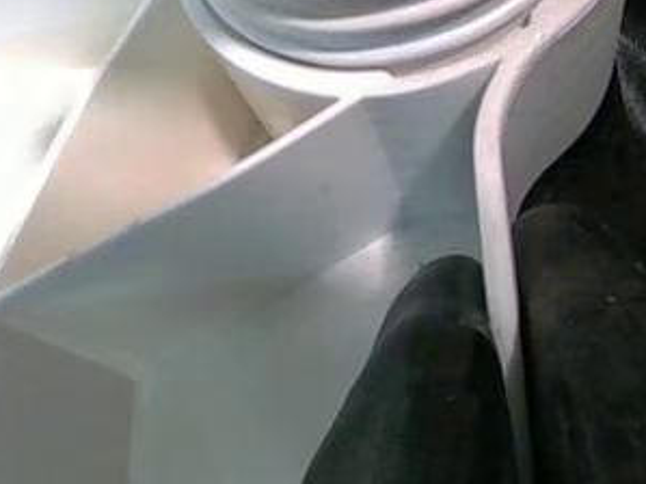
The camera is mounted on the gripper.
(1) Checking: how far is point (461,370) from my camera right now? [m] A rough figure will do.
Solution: Approximately 0.07 meters
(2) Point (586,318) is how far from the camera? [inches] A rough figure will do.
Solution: Approximately 3 inches
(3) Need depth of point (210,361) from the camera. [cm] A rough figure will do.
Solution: Approximately 12 centimeters
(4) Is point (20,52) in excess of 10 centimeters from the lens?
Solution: Yes
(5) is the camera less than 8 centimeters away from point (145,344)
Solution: No
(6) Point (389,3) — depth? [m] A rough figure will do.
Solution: Approximately 0.08 meters
